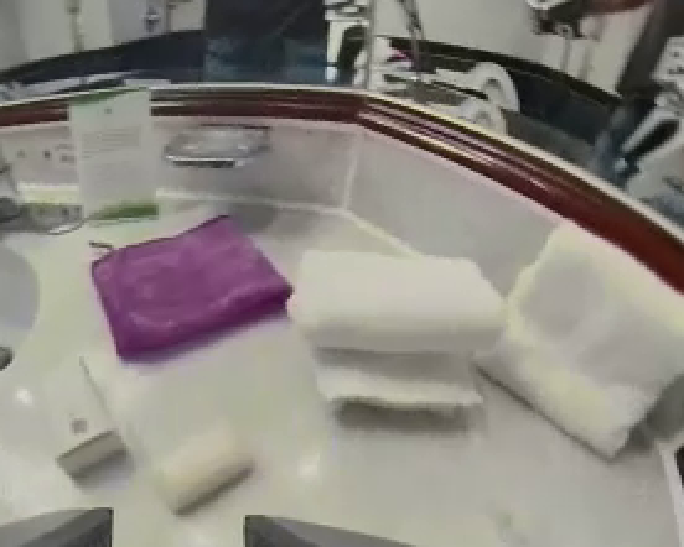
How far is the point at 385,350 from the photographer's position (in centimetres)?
24.2

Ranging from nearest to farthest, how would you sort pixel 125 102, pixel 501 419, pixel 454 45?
1. pixel 501 419
2. pixel 125 102
3. pixel 454 45

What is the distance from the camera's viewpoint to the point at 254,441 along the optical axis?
21.2 cm

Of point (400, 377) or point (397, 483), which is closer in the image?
point (397, 483)

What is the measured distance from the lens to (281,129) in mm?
404

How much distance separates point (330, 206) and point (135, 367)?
29.7cm

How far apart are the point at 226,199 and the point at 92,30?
1.89m

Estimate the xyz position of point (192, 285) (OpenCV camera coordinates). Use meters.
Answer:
(-0.123, 0.009, 0.296)

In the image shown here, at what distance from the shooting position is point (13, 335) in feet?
1.28

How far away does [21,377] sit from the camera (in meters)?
0.20

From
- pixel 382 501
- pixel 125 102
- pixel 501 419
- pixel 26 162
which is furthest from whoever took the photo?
pixel 26 162

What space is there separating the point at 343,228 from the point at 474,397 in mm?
239

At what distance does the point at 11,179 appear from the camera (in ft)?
1.16

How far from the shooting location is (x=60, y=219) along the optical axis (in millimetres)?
370

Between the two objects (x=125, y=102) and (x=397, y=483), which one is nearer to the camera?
(x=397, y=483)

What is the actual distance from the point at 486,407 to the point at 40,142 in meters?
0.60

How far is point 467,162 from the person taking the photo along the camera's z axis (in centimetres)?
33.6

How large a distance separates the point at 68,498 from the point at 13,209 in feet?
1.36

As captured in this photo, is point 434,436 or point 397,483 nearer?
point 397,483

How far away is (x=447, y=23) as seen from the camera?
1894mm

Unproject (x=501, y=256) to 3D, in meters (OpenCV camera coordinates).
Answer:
(0.137, -0.016, 0.339)

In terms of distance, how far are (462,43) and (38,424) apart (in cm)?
236.4

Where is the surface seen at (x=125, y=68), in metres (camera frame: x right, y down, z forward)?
(-1.065, -1.181, 1.700)
